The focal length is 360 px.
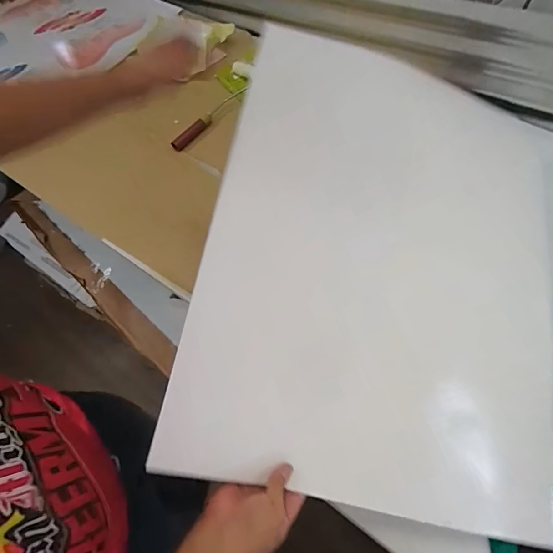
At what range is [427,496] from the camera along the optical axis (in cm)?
45.6

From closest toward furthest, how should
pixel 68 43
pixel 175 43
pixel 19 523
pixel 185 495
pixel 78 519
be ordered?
pixel 19 523 < pixel 78 519 < pixel 185 495 < pixel 175 43 < pixel 68 43

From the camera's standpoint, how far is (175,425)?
0.450m

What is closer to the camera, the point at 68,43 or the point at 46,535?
the point at 46,535

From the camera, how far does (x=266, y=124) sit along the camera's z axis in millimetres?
532

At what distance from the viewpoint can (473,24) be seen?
682mm

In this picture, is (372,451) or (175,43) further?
(175,43)

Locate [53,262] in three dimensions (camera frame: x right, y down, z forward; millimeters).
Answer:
(-808, -55, 1274)

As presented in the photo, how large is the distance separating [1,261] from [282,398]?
60.14 inches

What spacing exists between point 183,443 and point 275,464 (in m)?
0.119

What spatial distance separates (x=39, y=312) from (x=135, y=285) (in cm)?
52.3

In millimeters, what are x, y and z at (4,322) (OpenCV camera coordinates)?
(-1052, 174, 1374)

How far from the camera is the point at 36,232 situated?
1.292 m

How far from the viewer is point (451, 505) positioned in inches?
18.20

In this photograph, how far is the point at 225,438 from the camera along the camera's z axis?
0.474 m

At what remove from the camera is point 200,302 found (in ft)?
1.556

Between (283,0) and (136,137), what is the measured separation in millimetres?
513

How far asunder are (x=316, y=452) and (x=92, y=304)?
101.7 centimetres

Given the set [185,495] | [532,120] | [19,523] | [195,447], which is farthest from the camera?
[532,120]

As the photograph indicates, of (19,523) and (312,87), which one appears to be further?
(312,87)

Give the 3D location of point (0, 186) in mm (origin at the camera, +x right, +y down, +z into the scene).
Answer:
(-1087, -355, 1355)

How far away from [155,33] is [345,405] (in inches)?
45.12

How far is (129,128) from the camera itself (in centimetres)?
84.1
